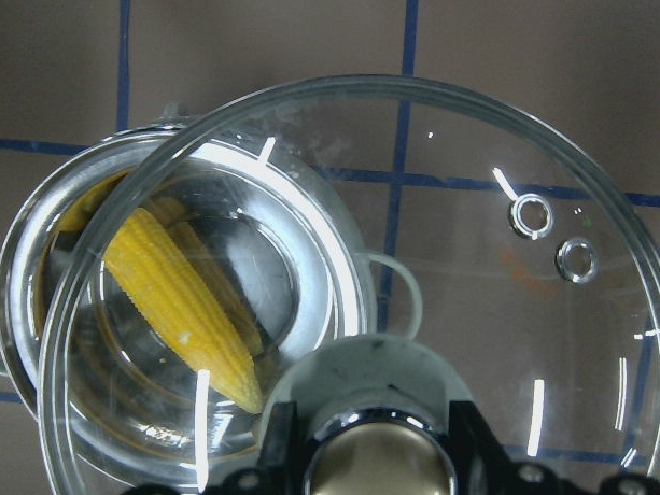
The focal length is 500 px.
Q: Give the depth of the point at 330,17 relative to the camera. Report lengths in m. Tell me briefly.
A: From the lens, the point at 330,17 is about 0.409 m away.
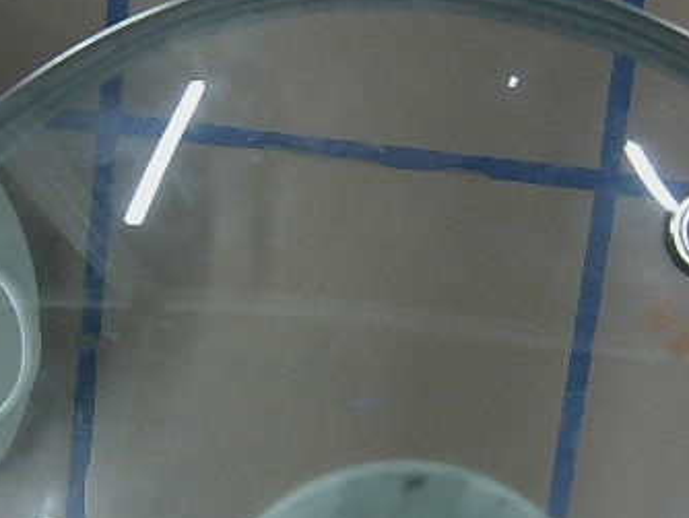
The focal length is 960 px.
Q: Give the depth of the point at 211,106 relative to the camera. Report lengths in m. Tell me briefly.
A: From the lens, the point at 211,106 is about 0.447 m away.
